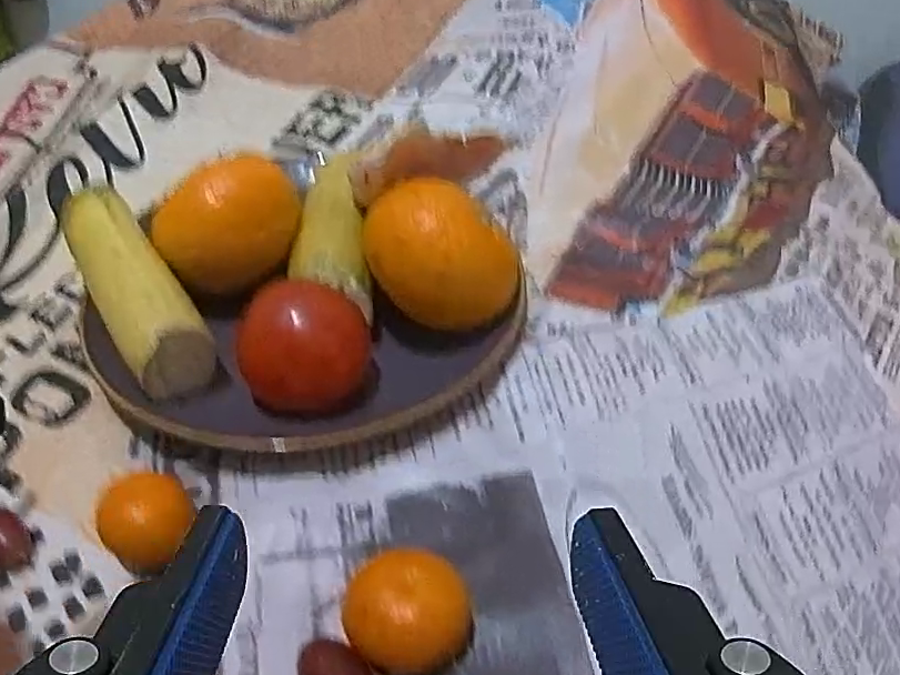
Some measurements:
Query: How much is the width of the red tomato at (303,335), in centimetres? Digits only.
Result: 4.8
Query: Please determine how far apart the round plate at (421,370) and the red tomato at (303,335) are. I need it in centimetres. Digits only.
Result: 5.4
